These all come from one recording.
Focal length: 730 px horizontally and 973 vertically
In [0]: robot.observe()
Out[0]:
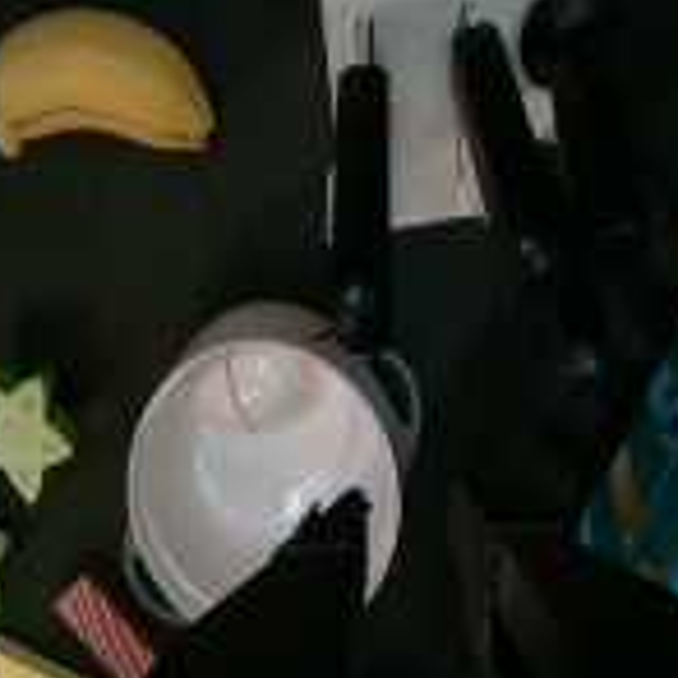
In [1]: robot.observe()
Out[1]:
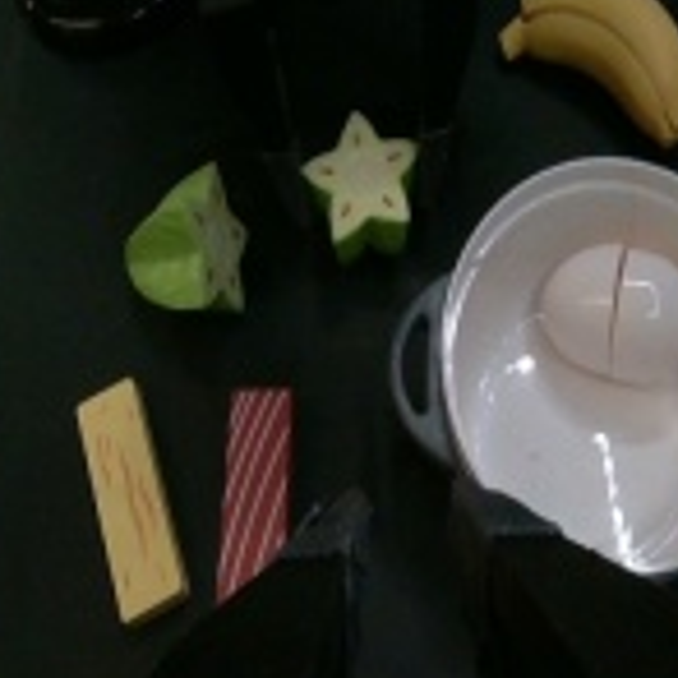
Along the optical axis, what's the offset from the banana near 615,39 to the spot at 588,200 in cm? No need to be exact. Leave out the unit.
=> -5
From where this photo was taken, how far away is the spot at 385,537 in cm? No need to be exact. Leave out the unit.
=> 27
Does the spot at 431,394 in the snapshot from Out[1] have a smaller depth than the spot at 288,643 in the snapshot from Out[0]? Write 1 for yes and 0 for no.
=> 0
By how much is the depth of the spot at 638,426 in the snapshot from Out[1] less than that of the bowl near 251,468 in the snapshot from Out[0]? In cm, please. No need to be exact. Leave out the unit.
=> 7
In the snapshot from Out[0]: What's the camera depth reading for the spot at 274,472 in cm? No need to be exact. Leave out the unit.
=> 33
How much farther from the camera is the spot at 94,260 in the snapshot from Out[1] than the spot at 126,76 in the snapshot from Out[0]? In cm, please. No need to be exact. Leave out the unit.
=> 6
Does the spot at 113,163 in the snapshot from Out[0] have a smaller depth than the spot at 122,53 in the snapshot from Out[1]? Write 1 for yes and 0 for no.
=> 1
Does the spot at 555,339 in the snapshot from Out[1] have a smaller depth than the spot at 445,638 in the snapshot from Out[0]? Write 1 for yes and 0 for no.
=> 1
